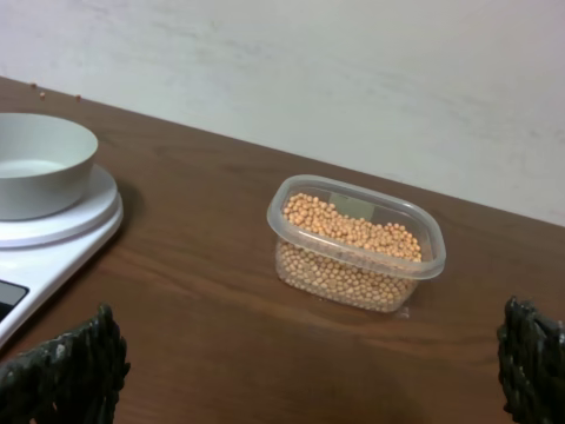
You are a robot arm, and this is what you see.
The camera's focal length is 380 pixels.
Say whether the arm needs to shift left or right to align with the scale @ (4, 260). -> left
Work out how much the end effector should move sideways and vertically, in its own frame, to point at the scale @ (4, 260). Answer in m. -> left 0.220, then down 0.077
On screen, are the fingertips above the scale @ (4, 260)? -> no
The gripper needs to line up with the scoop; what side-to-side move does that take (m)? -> left 0.269
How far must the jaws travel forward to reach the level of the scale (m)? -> 0.161
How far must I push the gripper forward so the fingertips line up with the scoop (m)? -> 0.258
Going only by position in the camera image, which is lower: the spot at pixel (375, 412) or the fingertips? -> the spot at pixel (375, 412)
